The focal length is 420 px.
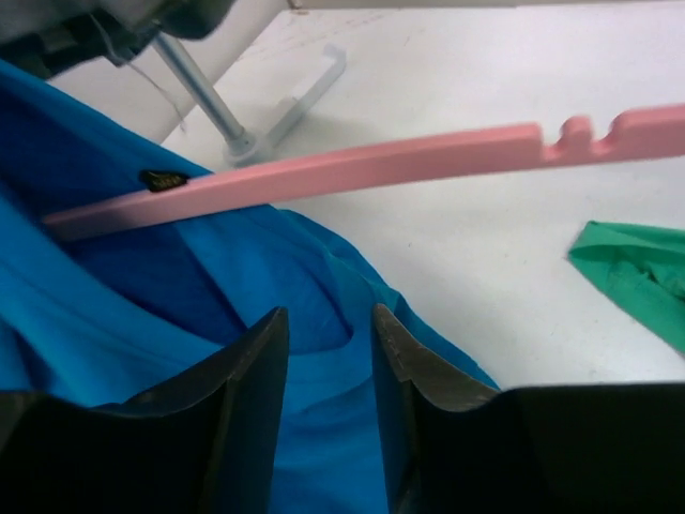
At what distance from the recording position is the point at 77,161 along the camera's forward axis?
6.47 inches

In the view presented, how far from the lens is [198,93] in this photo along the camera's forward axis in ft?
1.405

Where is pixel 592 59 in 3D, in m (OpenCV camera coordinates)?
(0.240, -0.194, 0.405)

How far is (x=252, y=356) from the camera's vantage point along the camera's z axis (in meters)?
0.096

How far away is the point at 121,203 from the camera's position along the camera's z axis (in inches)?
6.72

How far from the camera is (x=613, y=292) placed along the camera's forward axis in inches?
11.31

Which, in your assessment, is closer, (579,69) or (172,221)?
(172,221)

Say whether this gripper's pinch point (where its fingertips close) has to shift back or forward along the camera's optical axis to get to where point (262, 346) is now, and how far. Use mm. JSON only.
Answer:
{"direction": "back", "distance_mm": 46}

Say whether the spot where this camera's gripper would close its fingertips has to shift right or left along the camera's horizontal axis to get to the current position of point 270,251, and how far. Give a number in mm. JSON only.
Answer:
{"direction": "left", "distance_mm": 30}

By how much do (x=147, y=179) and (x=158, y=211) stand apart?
0.014 meters

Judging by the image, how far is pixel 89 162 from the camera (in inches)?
6.47

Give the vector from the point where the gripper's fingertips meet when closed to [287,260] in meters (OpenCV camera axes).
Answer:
(-0.023, -0.019, 0.058)

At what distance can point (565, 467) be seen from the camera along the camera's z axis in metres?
0.030

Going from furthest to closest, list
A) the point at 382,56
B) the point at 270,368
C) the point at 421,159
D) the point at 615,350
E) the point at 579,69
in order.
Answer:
the point at 382,56, the point at 579,69, the point at 615,350, the point at 421,159, the point at 270,368

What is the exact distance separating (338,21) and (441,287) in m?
0.473

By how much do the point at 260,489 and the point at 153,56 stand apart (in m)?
0.656

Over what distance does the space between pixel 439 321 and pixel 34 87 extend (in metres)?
0.278

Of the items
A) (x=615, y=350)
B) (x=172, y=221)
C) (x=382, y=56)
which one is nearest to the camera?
(x=172, y=221)

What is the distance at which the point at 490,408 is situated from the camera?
35 mm

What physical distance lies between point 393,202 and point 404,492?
35.1 centimetres

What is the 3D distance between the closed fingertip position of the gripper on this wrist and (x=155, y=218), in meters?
0.086

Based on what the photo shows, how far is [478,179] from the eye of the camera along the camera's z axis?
0.381 m

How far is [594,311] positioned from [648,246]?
54 mm

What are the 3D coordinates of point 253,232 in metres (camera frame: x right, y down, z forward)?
(-0.042, -0.012, 0.193)

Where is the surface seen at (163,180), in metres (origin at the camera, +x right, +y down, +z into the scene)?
(-0.070, -0.031, 0.163)

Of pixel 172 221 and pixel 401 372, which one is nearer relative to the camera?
pixel 401 372

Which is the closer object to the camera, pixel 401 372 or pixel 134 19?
pixel 401 372
